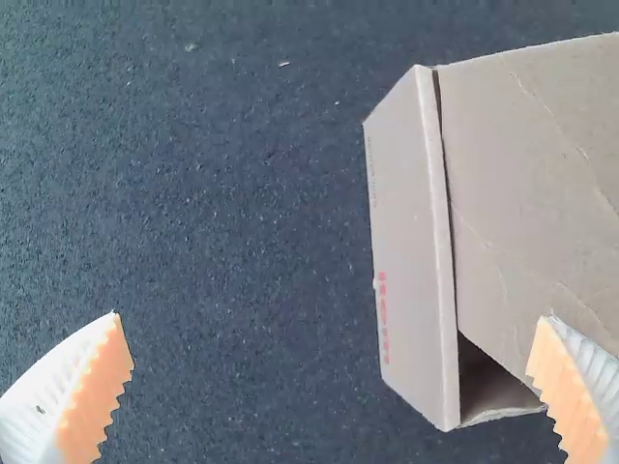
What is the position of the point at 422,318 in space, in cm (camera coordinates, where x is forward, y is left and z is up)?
(18.8, -3.2, -2.8)

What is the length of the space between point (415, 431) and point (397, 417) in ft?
0.043

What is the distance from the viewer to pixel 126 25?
237mm

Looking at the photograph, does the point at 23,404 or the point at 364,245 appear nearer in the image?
the point at 23,404

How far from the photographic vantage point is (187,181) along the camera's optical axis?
240 millimetres

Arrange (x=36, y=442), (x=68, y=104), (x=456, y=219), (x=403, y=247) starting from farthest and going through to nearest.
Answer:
(x=68, y=104)
(x=403, y=247)
(x=456, y=219)
(x=36, y=442)

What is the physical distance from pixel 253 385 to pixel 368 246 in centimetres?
8.5

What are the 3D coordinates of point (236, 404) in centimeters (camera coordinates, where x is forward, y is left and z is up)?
(23.9, 4.6, -7.7)

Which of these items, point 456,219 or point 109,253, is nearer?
point 456,219

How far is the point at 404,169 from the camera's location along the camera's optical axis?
0.192m

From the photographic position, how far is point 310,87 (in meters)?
0.252

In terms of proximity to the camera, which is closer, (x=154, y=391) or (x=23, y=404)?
(x=23, y=404)

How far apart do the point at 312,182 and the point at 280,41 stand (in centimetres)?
7.5

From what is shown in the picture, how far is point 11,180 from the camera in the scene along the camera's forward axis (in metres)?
0.224

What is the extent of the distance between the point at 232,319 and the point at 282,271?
1.28 inches

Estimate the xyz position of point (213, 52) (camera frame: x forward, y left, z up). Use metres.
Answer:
(0.245, 0.060, 0.094)

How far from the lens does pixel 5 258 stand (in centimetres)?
22.1

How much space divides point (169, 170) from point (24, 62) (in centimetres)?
11.2

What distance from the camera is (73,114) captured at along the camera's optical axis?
231 millimetres

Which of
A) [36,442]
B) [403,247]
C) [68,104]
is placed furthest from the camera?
[68,104]

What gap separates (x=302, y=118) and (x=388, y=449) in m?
0.169

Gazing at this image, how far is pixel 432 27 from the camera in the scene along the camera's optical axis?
0.870 feet

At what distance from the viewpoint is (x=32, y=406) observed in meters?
0.086
